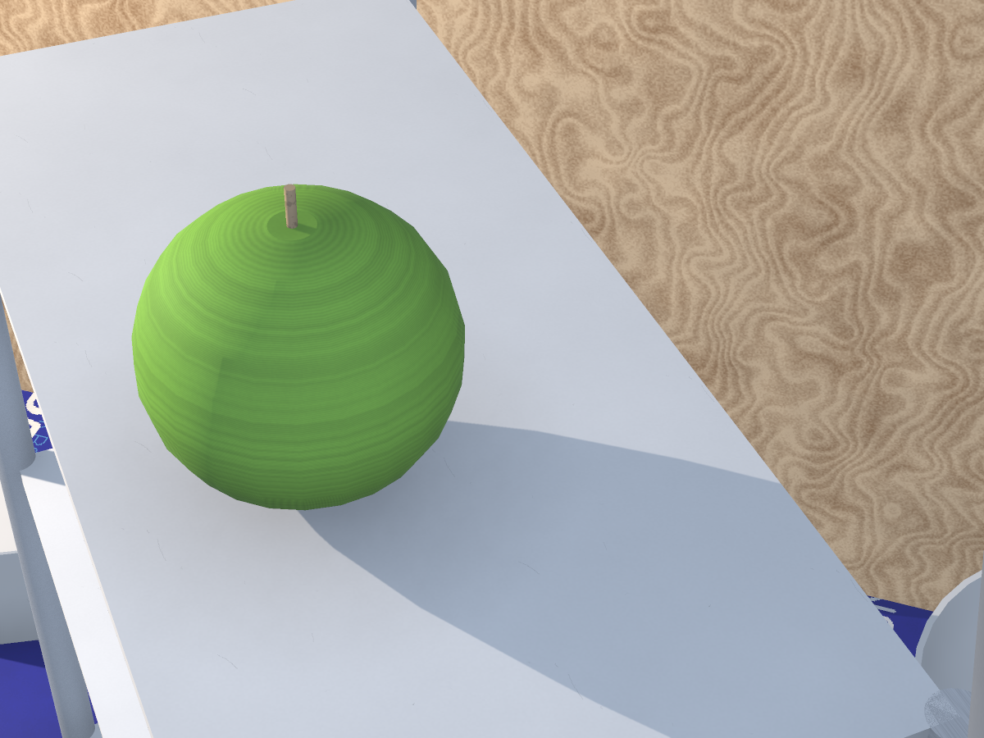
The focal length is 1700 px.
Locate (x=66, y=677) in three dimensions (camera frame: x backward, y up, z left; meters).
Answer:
(-0.747, -0.136, 0.187)

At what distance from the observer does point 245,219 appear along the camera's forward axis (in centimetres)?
37.7

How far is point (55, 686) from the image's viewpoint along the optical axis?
752mm

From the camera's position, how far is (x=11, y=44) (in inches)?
48.68

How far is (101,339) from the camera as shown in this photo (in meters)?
0.452

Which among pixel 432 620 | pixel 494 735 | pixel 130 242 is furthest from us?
pixel 130 242

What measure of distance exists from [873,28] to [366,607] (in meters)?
0.734

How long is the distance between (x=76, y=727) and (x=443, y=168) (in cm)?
38.2

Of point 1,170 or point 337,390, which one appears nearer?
point 337,390

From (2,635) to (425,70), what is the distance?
41.1 centimetres

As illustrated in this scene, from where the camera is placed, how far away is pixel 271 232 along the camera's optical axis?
0.372 metres

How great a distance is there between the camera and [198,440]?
37.3 cm

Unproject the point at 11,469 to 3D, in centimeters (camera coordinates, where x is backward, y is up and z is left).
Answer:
(-66.0, -3.9, 18.7)

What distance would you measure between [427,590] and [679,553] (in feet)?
0.198

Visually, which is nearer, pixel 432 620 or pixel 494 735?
pixel 494 735

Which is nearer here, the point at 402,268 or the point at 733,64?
the point at 402,268

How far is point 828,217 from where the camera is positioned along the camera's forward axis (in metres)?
1.119

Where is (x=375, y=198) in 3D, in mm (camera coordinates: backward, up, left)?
(-503, 51, 35)

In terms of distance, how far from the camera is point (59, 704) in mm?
761

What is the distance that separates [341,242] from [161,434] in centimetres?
6.1

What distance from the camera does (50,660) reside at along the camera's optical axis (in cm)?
73.9

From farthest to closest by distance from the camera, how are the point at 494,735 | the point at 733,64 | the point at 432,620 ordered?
the point at 733,64
the point at 432,620
the point at 494,735

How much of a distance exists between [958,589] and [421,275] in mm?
491
